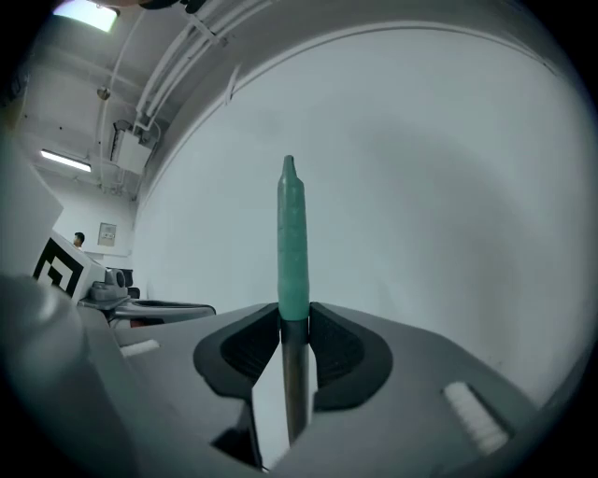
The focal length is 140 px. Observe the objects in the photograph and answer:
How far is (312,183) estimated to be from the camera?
0.267 metres

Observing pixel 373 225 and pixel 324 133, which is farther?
pixel 324 133

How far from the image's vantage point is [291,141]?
12.29 inches

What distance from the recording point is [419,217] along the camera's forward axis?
0.174m

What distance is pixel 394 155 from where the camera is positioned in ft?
0.660

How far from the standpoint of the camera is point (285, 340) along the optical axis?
94 mm

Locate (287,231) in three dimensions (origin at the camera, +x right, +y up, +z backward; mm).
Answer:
(-7, 1, -105)

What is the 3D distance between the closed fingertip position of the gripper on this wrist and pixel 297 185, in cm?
9.3

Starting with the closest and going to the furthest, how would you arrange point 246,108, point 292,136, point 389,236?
point 389,236 → point 292,136 → point 246,108

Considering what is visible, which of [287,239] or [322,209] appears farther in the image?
[322,209]

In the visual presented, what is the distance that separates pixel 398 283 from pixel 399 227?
0.084 metres

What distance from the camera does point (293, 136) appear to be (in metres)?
0.312

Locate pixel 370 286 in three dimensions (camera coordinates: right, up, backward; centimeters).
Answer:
(11.3, -7.9, -19.4)

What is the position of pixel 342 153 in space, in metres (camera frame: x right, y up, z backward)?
(0.090, 0.157, -0.247)

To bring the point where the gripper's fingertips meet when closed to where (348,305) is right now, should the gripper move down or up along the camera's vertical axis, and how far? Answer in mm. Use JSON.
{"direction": "down", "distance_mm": 61}

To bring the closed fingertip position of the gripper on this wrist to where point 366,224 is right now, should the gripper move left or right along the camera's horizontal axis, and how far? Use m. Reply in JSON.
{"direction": "right", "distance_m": 0.119}

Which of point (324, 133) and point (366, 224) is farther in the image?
point (324, 133)

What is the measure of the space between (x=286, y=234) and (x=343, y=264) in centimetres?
14.9

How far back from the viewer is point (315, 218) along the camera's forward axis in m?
0.253

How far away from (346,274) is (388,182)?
0.167 metres

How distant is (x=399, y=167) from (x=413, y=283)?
0.613ft

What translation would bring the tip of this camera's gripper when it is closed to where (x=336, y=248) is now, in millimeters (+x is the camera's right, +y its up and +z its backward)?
(74, 28, -121)

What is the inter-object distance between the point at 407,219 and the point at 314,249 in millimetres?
159

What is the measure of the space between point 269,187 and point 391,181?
0.817 feet

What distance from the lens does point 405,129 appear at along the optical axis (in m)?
0.193

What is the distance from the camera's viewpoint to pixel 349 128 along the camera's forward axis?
0.247 meters

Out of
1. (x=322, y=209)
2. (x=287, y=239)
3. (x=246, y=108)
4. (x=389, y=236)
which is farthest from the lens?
(x=246, y=108)
